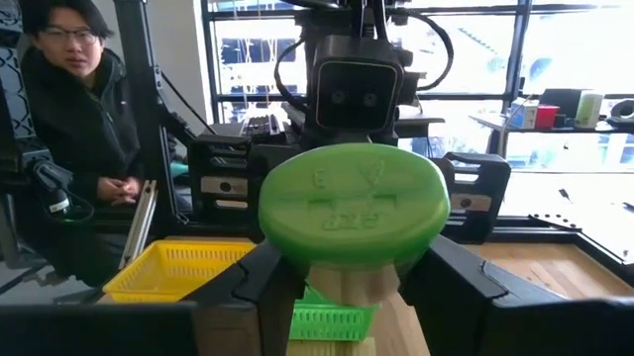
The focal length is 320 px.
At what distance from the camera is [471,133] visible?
10.711 ft

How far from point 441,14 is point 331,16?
10.859 feet

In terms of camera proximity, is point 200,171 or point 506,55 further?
point 506,55

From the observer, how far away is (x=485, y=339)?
5.8 centimetres

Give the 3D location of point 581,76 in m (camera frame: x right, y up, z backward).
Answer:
(2.439, 0.953, -2.994)

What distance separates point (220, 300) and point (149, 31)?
21.78 inches

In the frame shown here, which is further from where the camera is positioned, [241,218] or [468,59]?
[468,59]

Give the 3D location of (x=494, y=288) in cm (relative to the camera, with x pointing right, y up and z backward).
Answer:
(3.3, -2.2, -6.2)

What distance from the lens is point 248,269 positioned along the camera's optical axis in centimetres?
7.0

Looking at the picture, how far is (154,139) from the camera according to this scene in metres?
0.527

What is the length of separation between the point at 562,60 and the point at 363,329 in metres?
3.662

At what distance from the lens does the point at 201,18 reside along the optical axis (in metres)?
3.003

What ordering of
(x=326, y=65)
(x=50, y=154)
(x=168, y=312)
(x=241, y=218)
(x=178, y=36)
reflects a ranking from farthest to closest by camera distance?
(x=178, y=36) > (x=50, y=154) > (x=241, y=218) > (x=326, y=65) > (x=168, y=312)

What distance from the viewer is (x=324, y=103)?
19.0cm

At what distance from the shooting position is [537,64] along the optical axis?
3025mm

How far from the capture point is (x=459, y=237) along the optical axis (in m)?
0.199

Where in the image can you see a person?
[74,148]

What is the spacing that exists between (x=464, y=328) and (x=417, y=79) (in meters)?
0.164
